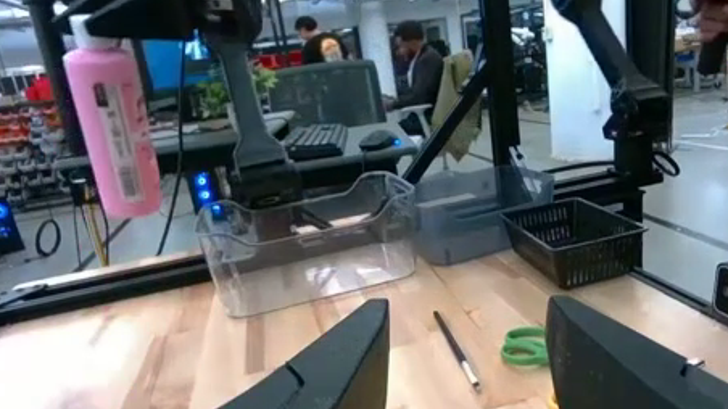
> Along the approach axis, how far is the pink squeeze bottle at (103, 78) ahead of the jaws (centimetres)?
31.3
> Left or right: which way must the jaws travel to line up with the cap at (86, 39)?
left
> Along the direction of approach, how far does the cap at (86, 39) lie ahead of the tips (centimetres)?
32.2
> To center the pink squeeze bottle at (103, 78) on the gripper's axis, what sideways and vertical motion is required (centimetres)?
25.4 to the left / 2.8 up
